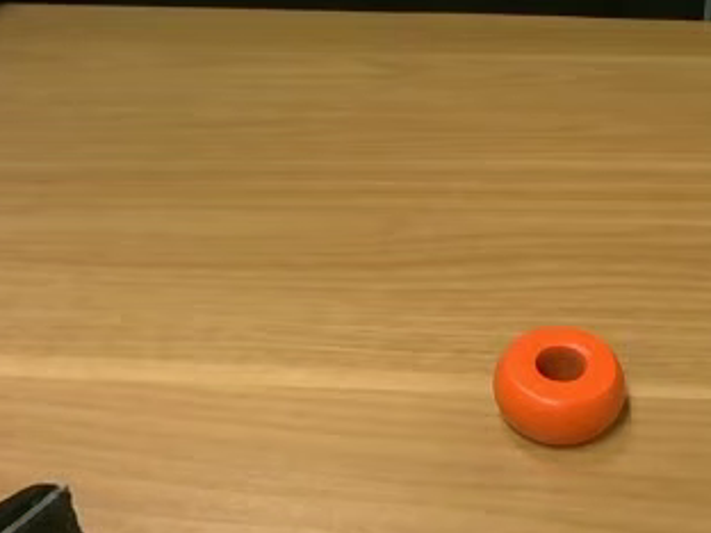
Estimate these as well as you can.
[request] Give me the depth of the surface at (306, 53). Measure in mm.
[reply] That's 557 millimetres.
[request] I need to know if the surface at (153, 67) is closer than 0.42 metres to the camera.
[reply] No
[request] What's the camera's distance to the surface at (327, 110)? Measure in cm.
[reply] Approximately 49.4 centimetres.
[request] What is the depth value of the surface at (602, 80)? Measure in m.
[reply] I'd estimate 0.503 metres.
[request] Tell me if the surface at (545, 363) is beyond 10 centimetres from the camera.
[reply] Yes
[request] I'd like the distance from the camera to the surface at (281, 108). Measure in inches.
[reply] 19.7 inches from the camera.
